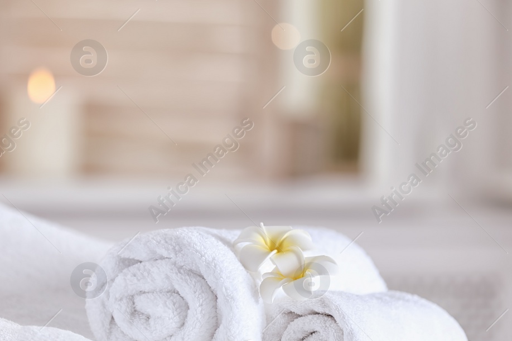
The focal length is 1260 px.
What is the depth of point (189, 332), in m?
0.943
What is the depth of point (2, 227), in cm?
125.4
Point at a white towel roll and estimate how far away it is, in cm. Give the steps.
Pixel: (196, 294)
Edges: (87, 313), (370, 262)
Size in pixels = √((370 − 87)² + (313 − 262)²) = 288 px
Physical size ≈ 22.0 cm
Distance = focal length × physical size ÷ size in pixels = 1260 × 22.0 ÷ 288 = 96.2 cm
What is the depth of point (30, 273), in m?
1.205
